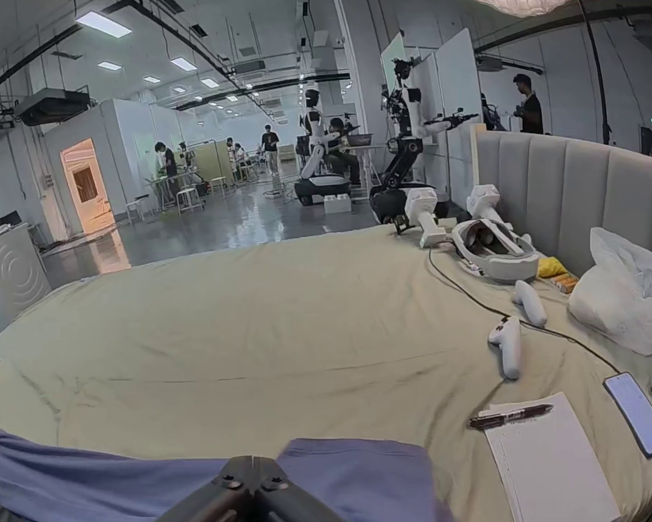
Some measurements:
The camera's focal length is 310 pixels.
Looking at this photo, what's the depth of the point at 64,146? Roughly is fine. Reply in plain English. The camera depth at the point at 64,146 is 18ft.
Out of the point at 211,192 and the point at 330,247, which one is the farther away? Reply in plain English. In terms of distance to the camera, between the point at 211,192 and the point at 330,247 the larger belongs to the point at 211,192.
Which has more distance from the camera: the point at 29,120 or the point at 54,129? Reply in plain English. Of the point at 54,129 and the point at 29,120, the one sitting further away is the point at 54,129.
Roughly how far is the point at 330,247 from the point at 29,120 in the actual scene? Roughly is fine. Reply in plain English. The point at 330,247 and the point at 29,120 sit about 25ft from each other.
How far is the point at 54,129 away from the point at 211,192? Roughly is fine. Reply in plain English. The distance from the point at 54,129 to the point at 211,192 is 14ft.
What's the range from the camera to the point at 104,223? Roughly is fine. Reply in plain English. Seen from the camera, the point at 104,223 lies at a depth of 20ft.
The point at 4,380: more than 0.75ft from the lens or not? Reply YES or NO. YES
